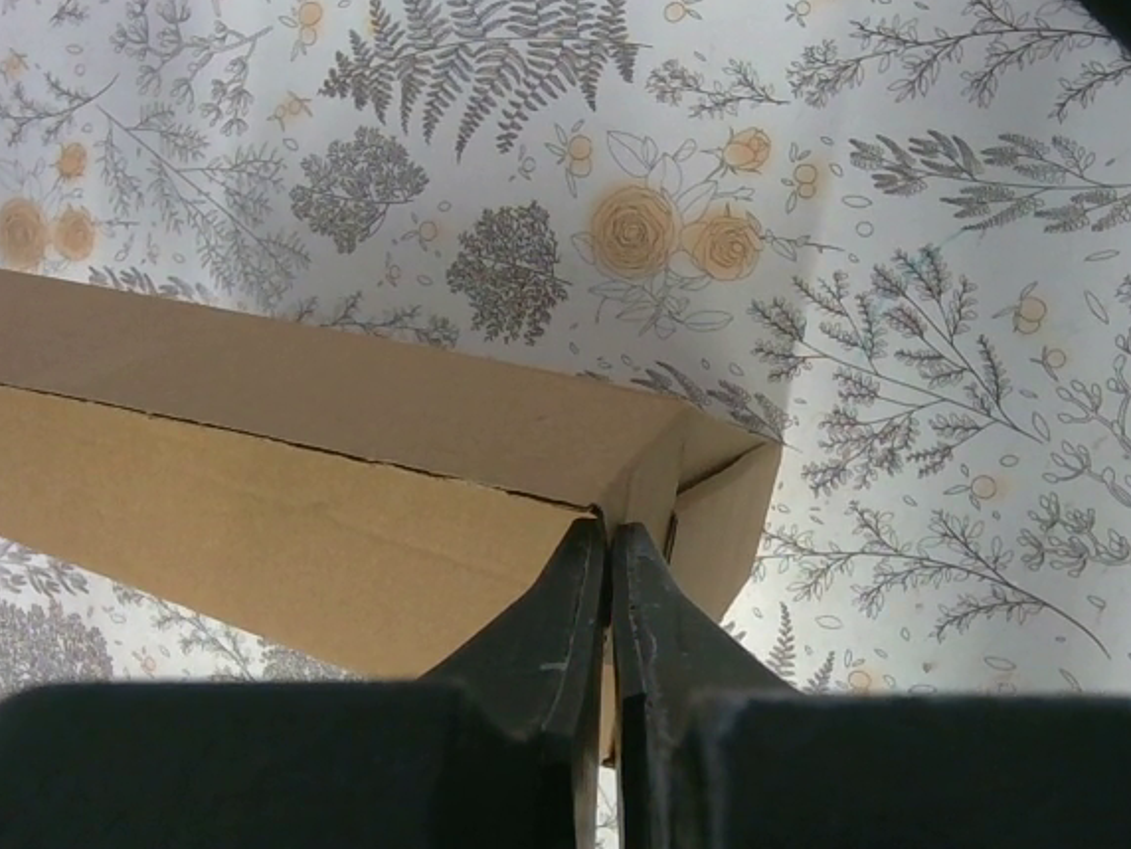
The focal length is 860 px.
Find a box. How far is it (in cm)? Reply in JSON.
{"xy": [323, 481], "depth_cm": 20.5}
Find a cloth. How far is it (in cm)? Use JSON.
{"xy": [799, 188], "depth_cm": 34.2}
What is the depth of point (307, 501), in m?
0.208
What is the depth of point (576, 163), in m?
0.371
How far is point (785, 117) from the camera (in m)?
0.342
